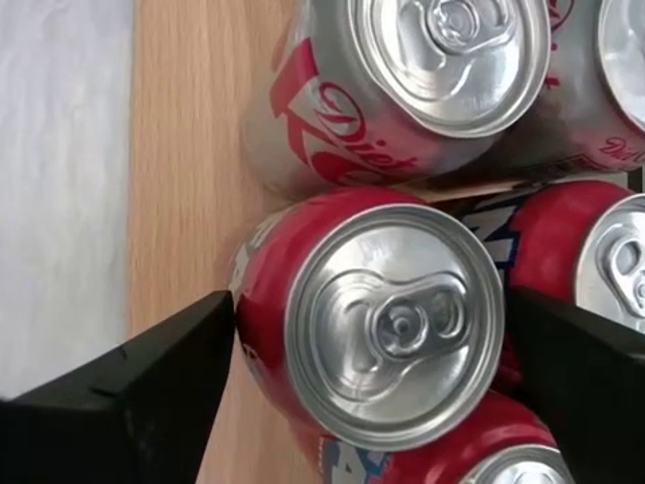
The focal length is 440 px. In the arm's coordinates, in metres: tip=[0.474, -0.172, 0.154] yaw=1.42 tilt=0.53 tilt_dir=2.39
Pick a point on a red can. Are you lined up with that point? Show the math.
Red can: pixel (391, 335)
Where the gripper would land: (373, 317)
Offset right in the image ≈ -0.004 m
Offset up in the image ≈ -0.002 m
Image right, in the arm's axes = (cos(yaw), sin(yaw)) = (cos(1.42), sin(1.42)) = (0.150, 0.989)
Image up, in the arm's axes = (-sin(yaw), cos(yaw)) = (-0.989, 0.150)
Move = offset right × image right + offset up × image up = -0.004 × (0.150, 0.989) + (-0.002) × (-0.989, 0.150) = (0.001, -0.004) m
Target = tip + move = (0.474, -0.172) + (0.001, -0.004) = (0.475, -0.176) m
Distance to move = √(0.001² + (-0.004)²) = 0.004 m
Lined up (within 0.02 m)? 0.004 < 0.02, so yes
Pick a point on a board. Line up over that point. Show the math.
Board: pixel (182, 160)
Where the gripper would land: (373, 317)
Offset right in the image ≈ -0.048 m
Offset up in the image ≈ 0.063 m
Image right, in the arm's axes = (cos(yaw), sin(yaw)) = (cos(1.42), sin(1.42)) = (0.150, 0.989)
Image up, in the arm's axes = (-sin(yaw), cos(yaw)) = (-0.989, 0.150)
Move = offset right × image right + offset up × image up = -0.048 × (0.150, 0.989) + 0.063 × (-0.989, 0.150) = (-0.070, -0.038) m
Target = tip + move = (0.474, -0.172) + (-0.070, -0.038) = (0.404, -0.210) m
Distance to move = √((-0.070)² + (-0.038)²) = 0.080 m
Lined up already (within 0.02 m)? 0.080 ≥ 0.02, so no
